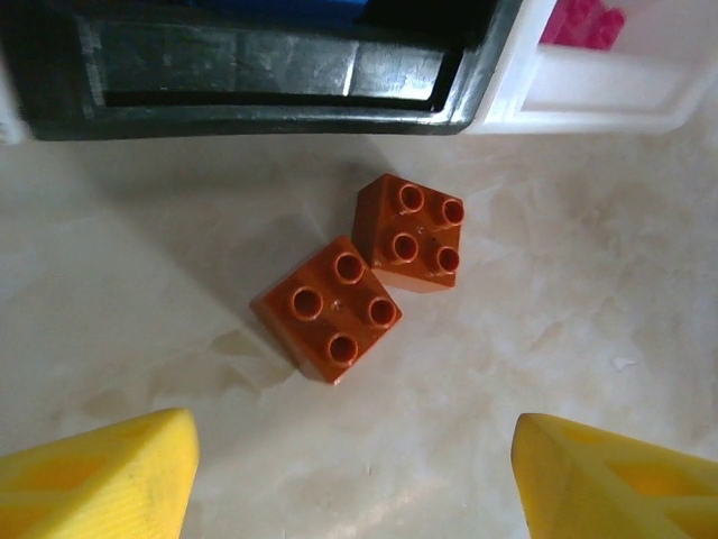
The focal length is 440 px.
Prompt: How far away from the viewer does the point at (149,197) sit?
A. 27.8 cm
B. 131.8 cm
C. 12.8 cm
D. 60.5 cm
Response: C

Prompt: what depth is the point at (417,510) at
A. 15.0 cm
B. 7.4 cm
Response: A

Prompt: What's the distance to the point at (244,250) from the camera position?
A. 13.7 cm
B. 3.0 cm
C. 6.4 cm
Response: A

Prompt: By what amount is the point at (611,224) deeper than the point at (259,212)?
A. 11.2 cm
B. 7.2 cm
Response: B

Prompt: Check whether the distance from the camera to the point at (171,320) is below 29 cm.
A. No
B. Yes
Response: B

Prompt: What depth does the camera see the point at (374,310) at?
A. 6.6 cm
B. 13.1 cm
C. 25.7 cm
D. 50.7 cm
Response: B

Prompt: How far from the point at (611,224) is the point at (149,197)?
A. 20.4 cm
B. 35.5 cm
Response: A

